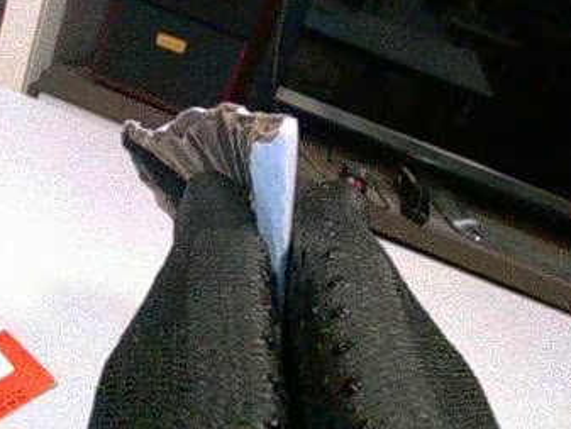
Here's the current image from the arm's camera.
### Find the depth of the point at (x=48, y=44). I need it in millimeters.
1105

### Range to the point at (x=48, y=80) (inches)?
42.9

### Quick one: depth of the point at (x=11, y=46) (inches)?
42.0

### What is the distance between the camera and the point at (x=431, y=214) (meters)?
1.125

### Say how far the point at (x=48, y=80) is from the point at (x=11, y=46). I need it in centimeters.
8.2

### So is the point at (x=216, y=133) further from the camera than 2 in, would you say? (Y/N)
Y

